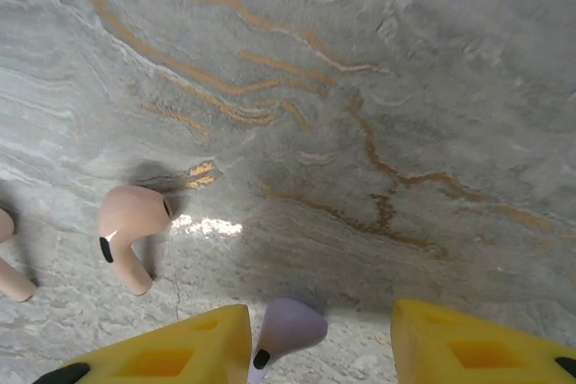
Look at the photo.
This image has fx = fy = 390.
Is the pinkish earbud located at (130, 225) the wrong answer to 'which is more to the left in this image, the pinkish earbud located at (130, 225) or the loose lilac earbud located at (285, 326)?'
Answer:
no
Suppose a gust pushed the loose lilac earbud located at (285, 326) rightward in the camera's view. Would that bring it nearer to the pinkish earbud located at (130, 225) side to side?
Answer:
no
